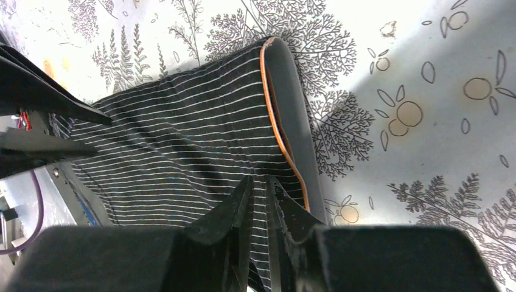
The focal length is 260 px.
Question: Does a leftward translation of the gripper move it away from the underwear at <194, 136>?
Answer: no

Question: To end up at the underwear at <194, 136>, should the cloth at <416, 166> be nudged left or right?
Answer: left

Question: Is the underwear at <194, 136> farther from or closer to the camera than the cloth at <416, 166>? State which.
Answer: farther

